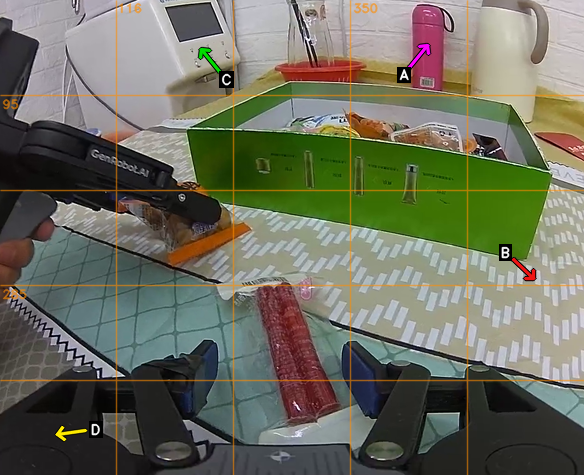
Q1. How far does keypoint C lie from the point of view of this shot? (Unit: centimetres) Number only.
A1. 73.5

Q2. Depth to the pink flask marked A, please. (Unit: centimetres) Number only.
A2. 58.8

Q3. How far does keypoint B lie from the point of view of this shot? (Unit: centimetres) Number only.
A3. 20.2

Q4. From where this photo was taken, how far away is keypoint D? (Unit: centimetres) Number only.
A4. 4.9

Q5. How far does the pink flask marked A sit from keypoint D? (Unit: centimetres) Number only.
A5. 74.2

